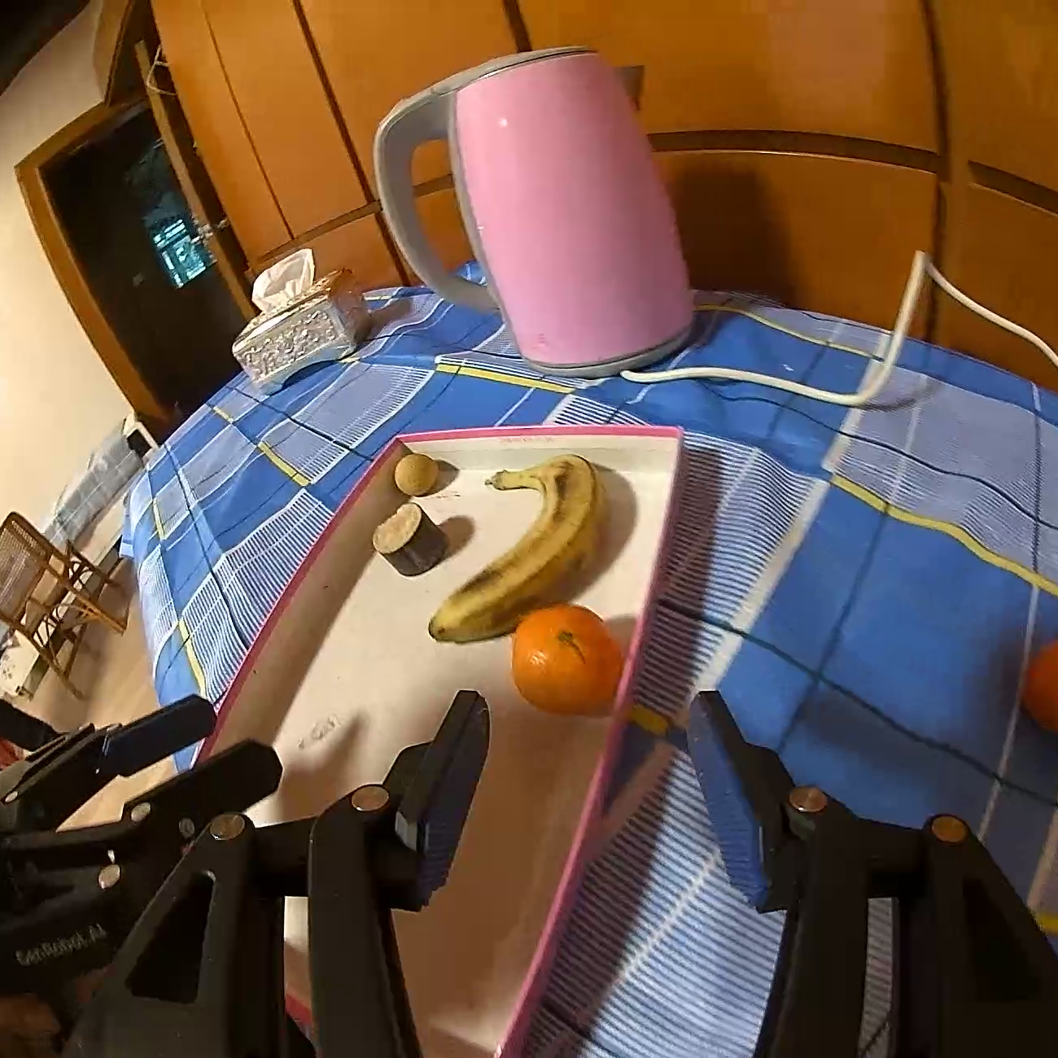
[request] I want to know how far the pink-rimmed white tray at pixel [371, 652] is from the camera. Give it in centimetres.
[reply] About 22.9 centimetres.
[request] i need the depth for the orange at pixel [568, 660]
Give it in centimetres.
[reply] Estimated at 16.9 centimetres.
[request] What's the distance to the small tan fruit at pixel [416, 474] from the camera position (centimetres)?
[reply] Around 28.6 centimetres.
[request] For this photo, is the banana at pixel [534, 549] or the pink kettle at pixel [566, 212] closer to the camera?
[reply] The banana.
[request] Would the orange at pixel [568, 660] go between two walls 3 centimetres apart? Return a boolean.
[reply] False
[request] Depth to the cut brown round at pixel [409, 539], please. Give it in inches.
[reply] Roughly 9.4 inches.
